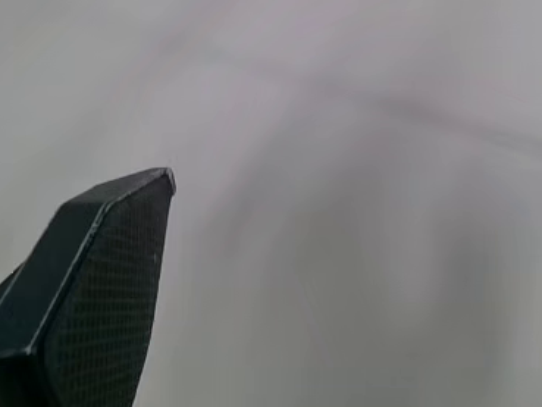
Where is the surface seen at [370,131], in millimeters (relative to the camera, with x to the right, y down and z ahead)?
(41, -29, 232)

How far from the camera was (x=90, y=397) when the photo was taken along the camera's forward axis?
6.9 centimetres

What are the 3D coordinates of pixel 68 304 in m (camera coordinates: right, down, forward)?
(-0.022, 0.011, 0.064)

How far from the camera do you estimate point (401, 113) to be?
0.23 meters

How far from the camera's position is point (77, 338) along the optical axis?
2.58 inches

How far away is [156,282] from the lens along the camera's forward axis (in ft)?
0.31

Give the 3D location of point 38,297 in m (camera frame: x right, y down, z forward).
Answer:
(-0.025, 0.010, 0.063)

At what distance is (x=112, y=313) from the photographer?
2.94 inches

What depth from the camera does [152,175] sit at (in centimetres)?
10.0

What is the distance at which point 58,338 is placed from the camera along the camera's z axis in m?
0.06

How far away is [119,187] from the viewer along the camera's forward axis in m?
0.09

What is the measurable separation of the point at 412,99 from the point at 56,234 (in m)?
0.19

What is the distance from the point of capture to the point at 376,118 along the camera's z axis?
0.24m
